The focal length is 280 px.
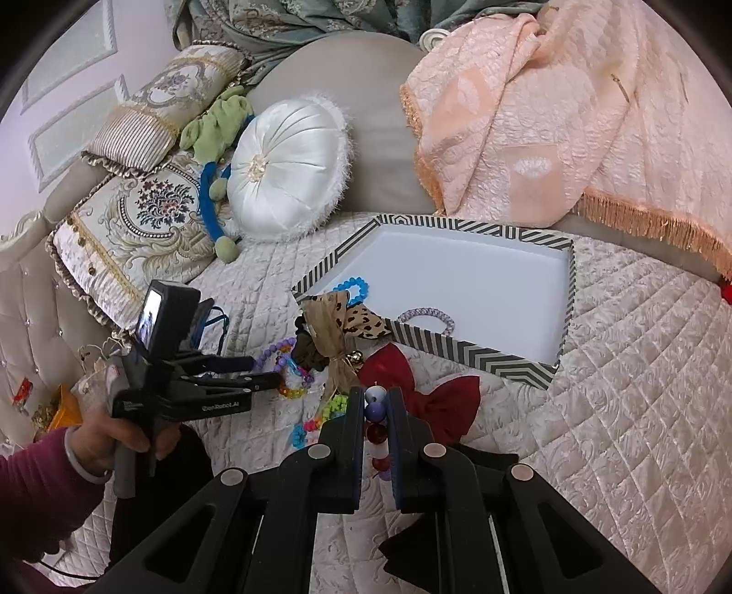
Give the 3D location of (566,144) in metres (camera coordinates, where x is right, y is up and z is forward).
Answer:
(0.301, 0.274, 0.283)

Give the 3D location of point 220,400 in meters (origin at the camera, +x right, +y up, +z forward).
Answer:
(-0.118, -0.061, 0.199)

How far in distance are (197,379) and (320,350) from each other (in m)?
0.118

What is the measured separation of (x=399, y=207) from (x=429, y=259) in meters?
0.275

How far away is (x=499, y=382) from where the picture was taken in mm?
238

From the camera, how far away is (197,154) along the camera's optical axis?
64.6 cm

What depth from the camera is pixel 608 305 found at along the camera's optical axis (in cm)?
25.5

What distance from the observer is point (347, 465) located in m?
0.072

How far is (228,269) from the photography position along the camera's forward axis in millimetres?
610

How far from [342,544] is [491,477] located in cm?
17.2

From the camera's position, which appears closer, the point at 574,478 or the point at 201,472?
the point at 574,478

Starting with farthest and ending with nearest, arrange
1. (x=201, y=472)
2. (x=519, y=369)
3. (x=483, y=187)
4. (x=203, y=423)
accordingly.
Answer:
(x=483, y=187), (x=203, y=423), (x=201, y=472), (x=519, y=369)

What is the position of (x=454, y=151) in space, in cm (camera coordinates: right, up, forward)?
(15.1, 30.4, 41.5)

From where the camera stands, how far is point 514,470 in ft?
0.197

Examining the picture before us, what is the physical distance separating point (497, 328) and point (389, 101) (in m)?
0.513

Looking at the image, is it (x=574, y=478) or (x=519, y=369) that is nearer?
(x=574, y=478)

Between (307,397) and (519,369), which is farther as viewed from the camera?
(307,397)

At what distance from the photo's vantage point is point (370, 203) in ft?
2.133

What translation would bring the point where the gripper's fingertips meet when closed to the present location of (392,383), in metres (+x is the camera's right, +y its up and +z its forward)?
(0.020, -0.014, 0.110)

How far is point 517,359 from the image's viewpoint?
210mm

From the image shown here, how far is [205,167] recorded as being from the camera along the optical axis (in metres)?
0.647

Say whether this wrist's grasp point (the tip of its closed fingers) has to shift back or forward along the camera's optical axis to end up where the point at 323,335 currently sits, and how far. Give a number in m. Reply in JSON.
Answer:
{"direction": "forward", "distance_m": 0.114}

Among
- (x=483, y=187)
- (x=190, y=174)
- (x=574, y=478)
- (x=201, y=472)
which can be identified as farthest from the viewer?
(x=190, y=174)

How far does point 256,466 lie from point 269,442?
0.029 metres

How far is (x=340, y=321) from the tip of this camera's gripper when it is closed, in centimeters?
12.6

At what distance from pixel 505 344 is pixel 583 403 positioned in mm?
101

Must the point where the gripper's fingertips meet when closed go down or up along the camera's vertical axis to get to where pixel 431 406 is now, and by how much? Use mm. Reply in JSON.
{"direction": "down", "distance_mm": 30}
